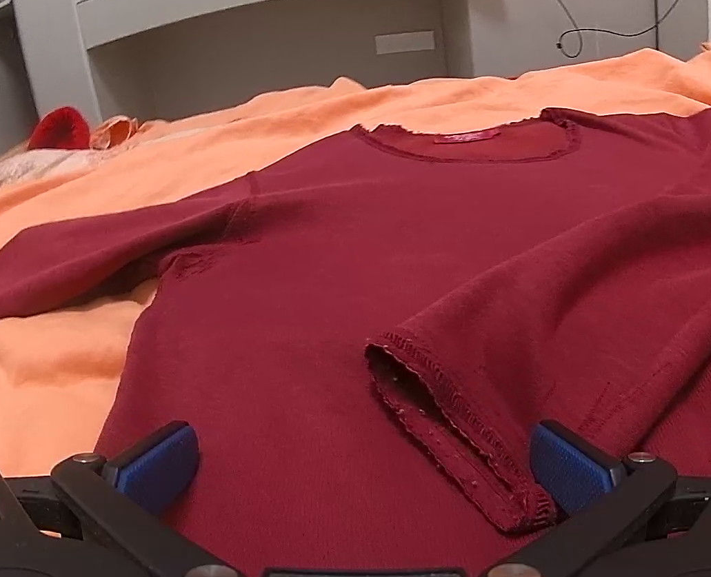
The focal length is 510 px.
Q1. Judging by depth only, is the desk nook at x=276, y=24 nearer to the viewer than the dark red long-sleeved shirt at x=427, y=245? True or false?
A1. False

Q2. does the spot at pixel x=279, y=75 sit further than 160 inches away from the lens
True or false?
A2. False

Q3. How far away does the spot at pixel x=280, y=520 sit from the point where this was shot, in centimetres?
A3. 12.6 centimetres

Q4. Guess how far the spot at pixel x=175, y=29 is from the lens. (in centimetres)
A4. 190.7 centimetres

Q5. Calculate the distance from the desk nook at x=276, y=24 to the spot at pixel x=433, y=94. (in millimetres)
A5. 1692 millimetres

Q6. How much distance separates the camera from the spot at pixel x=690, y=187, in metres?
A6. 0.265 metres

